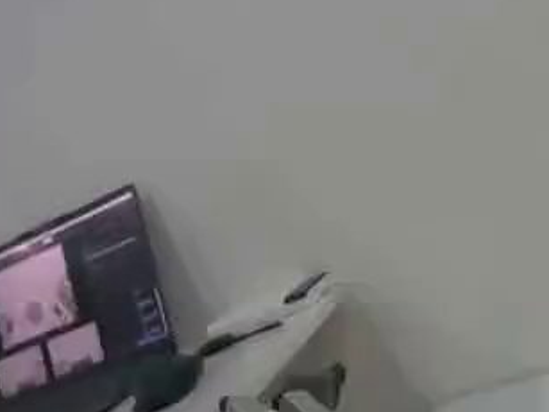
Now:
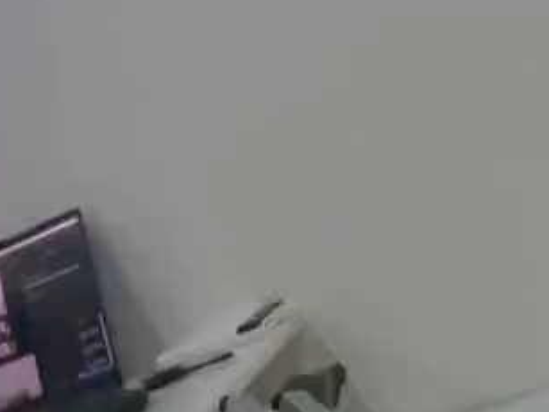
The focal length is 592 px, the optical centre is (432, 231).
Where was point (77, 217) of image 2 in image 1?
[132, 192]
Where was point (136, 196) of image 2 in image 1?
[187, 172]
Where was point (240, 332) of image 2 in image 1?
[287, 302]
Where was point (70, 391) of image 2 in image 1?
[129, 357]
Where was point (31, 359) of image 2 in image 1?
[92, 326]
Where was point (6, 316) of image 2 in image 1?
[69, 286]
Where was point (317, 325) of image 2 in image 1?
[361, 297]
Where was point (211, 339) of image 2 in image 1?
[261, 308]
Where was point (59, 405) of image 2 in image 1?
[119, 371]
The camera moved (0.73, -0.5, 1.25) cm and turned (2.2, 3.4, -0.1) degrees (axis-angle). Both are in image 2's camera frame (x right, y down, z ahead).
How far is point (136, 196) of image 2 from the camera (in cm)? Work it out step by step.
Match in image 1: (187, 172)
Lens distortion: small
Without the rotation = (187, 172) rotated by (-2.2, -3.4, 0.1) degrees = (146, 193)
Parallax in x = 146 - 136 = 10 px
Pixels from centre = 146 - 432 = -286 px
Depth = (focal length * move right - pixels from centre * move ahead) / parallax = (592 * 0.73 - (-286) * 1.25) / 10 = (432.16 - (-357.5)) / 10 = 789.66 / 10 = 79.0 cm
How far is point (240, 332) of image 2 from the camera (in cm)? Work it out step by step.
Match in image 1: (287, 302)
Lens distortion: small
Without the rotation = (287, 302) rotated by (-2.2, -3.4, 0.1) degrees = (248, 326)
Parallax in x = 248 - 240 = 8 px, too small to triangulate
Depth ≈ 73.4 cm
